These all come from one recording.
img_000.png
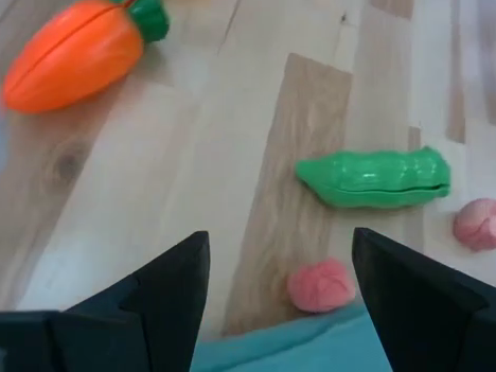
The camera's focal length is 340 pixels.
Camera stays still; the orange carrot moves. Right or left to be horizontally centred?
Right.
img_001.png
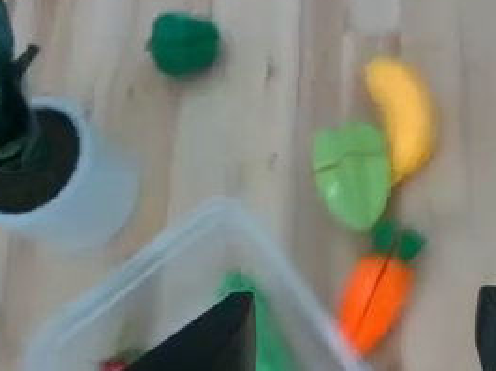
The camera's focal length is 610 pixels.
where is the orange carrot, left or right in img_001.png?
Right.
